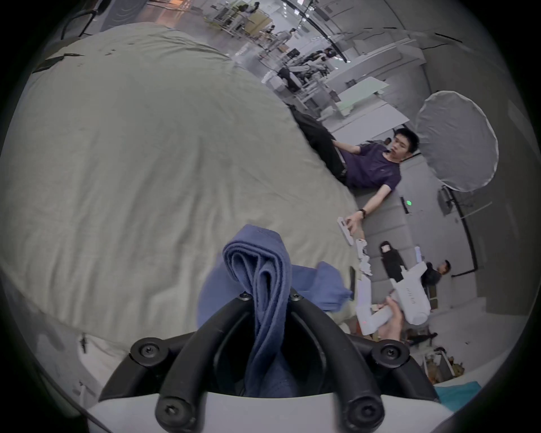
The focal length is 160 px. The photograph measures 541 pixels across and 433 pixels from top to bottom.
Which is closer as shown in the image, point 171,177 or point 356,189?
point 171,177

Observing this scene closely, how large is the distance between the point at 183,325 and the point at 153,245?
0.130 m

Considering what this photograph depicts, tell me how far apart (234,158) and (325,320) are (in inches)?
15.84

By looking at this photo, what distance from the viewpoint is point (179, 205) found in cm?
25.1

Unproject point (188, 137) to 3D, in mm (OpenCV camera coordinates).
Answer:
(-184, -177, 299)

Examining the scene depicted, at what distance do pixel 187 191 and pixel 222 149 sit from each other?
0.532ft

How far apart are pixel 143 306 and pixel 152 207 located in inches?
6.02

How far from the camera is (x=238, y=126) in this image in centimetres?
45.2

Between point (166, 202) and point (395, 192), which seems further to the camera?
point (395, 192)

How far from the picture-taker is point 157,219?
216 mm

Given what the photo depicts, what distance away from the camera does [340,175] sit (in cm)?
102.8

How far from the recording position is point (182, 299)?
0.201 meters

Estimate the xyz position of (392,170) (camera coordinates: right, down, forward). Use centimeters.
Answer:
(88.4, -33.6, 91.8)

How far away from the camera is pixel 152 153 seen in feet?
0.743

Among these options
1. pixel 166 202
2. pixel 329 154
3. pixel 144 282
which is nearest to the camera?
pixel 144 282

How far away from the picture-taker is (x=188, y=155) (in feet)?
0.946

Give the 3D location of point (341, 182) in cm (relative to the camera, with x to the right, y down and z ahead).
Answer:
(51.3, -25.4, 107.3)

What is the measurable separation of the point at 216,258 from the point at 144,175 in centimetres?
19.4

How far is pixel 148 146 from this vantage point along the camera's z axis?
0.221 metres

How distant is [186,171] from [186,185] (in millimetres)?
32

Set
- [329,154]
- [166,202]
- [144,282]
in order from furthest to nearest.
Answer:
[329,154] → [166,202] → [144,282]

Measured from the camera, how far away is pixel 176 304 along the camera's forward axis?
0.191 m
